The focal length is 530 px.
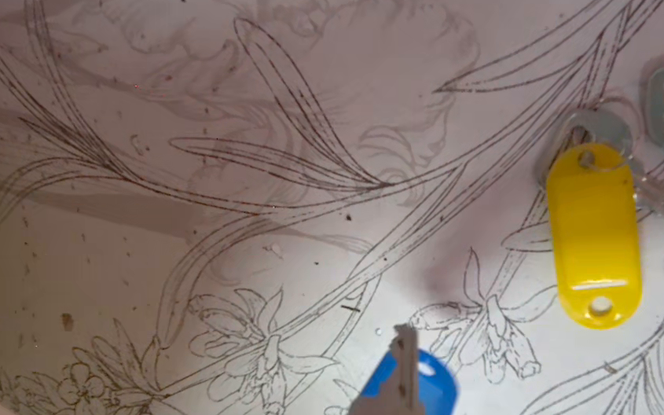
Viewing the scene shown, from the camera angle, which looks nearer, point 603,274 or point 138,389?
point 603,274

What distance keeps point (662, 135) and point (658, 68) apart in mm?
16

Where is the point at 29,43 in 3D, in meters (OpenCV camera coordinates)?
(-0.096, -0.049, 0.193)

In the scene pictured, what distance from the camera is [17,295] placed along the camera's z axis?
0.213 meters

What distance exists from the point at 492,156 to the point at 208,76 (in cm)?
8.9

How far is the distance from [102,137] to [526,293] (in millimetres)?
144

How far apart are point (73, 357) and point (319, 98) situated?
13.0 cm

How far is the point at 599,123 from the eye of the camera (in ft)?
0.434

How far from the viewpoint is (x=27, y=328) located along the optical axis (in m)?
0.214

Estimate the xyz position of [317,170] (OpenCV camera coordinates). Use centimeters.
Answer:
(-0.3, -1.0, 16.4)

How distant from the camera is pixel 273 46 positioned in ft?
0.536

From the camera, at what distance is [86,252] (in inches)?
7.84

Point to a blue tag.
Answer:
(424,385)

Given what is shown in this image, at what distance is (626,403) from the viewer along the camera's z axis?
14.1 centimetres

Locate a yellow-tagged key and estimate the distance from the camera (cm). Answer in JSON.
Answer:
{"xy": [594, 231], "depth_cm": 13.4}

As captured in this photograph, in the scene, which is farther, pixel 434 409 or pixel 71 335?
pixel 71 335

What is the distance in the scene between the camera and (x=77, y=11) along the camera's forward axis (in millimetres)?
185

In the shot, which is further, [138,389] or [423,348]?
[138,389]

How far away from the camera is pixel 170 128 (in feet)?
0.590
